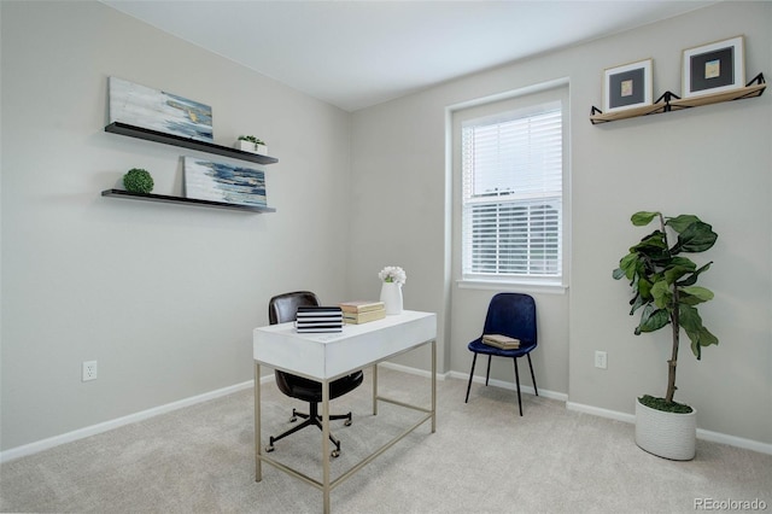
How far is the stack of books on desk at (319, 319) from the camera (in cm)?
190.0
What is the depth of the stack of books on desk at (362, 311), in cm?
219.9
